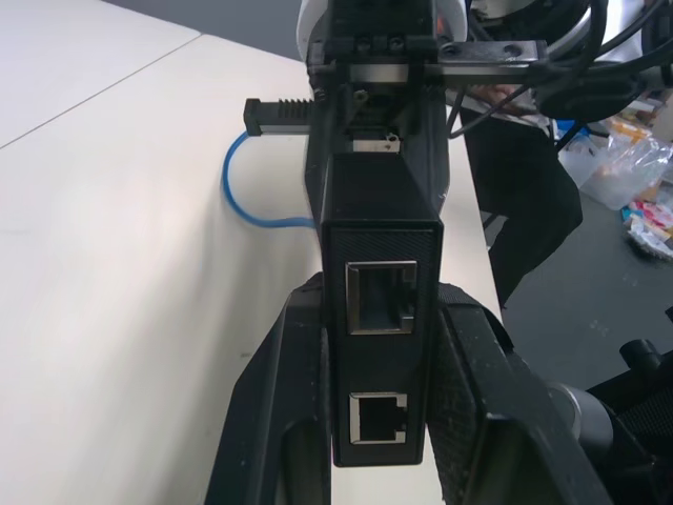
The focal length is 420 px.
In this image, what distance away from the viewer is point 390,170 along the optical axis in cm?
9.2

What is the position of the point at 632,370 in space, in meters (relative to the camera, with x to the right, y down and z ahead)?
(0.402, 0.159, 0.555)

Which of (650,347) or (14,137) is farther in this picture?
(650,347)

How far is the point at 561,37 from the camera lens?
0.714ft

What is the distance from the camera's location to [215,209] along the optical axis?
29.7 centimetres

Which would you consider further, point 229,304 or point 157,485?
point 229,304

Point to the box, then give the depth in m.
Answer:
[381, 241], 0.068 m

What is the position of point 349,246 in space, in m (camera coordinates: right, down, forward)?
(0.002, -0.001, 0.069)

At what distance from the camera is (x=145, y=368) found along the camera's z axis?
0.653 feet

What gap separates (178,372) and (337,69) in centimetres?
15.7

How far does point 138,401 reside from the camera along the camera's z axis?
188 mm

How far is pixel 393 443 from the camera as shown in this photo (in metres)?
0.080

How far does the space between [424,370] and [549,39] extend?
228 millimetres

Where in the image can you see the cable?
(230, 200)

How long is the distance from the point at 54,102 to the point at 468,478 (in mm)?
414

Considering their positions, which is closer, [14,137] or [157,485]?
[157,485]

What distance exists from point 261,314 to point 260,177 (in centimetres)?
13.8

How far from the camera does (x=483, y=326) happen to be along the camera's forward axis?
0.072 m

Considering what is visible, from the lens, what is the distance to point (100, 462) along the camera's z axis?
0.167 m
